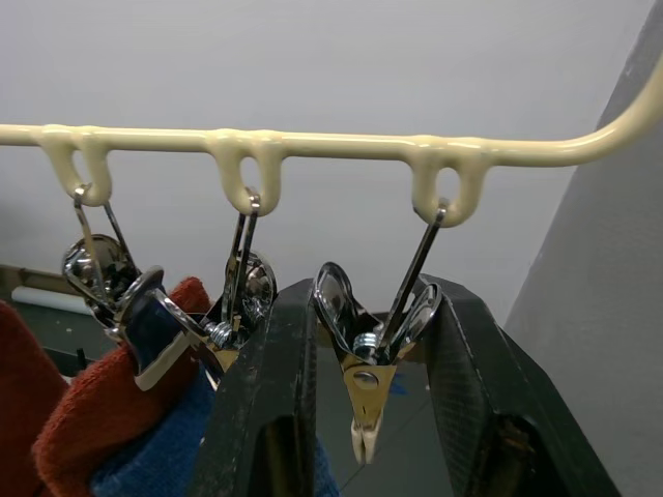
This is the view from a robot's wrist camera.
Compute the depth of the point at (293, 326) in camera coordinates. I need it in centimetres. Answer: 7.6 cm
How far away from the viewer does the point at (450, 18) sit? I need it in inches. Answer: 25.9 in
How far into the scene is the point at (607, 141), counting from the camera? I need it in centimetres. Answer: 7.0 cm
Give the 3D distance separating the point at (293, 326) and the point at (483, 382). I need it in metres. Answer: 0.034 m
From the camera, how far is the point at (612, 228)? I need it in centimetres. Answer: 65.5 cm
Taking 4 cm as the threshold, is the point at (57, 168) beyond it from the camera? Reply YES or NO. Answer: YES
